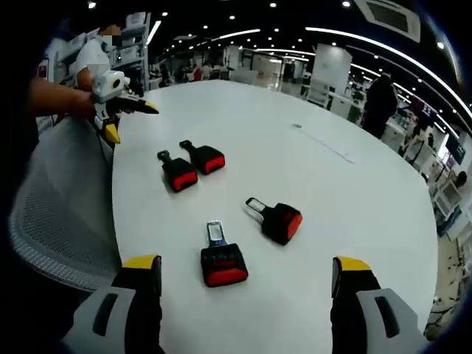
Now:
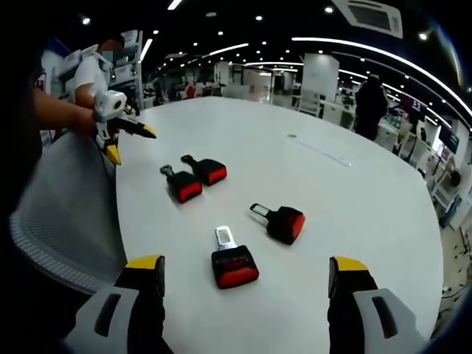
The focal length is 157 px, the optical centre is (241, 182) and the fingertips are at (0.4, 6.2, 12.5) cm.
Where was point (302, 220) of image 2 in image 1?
[298, 219]
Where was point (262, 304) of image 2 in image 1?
[253, 304]
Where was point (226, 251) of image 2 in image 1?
[216, 248]
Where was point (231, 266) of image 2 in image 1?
[221, 265]
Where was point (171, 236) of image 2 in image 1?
[163, 228]
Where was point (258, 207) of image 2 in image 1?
[254, 202]
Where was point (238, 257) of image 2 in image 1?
[228, 256]
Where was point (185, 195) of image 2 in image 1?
[180, 183]
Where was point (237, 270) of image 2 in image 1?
[226, 269]
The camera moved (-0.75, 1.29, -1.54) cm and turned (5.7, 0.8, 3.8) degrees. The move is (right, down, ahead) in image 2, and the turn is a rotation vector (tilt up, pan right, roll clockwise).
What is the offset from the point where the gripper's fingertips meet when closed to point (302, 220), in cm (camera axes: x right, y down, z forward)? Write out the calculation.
In image 1: (298, 219)
Lens distortion: small
With the camera's turn undone = (298, 219) rotated by (-5.7, -0.8, -3.8) degrees = (300, 232)
Disparity in y = 232 - 220 = 12 px
Pixels from centre = 232 - 182 = 50 px
Depth = (focal length · move down - pixels from centre · move ahead) / disparity = (157 · 1.29 - 50 · (-1.54)) / 12 = (202.53 - (-77)) / 12 = 279.53 / 12 = 23.3 cm
Right of the camera ≈ 9.8 cm
Down from the camera ≈ 6.0 cm
From the fingertips = (right, down, depth) - fingertips = (9.8, 6.0, 23.3) - (0.4, 6.2, 12.5) = (9.4, -0.2, 10.8) cm
Between the fingers? no
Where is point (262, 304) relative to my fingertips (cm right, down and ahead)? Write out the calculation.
In image 1: (253, 304)
Lens distortion: too large to triangulate
Depth by eye ≈ 14.4 cm
Right of the camera ≈ 2.6 cm
Down from the camera ≈ 14.5 cm
From the fingertips = (right, down, depth) - fingertips = (2.6, 14.5, 14.4) - (0.4, 6.2, 12.5) = (2.2, 8.3, 1.9) cm
Between the fingers? no
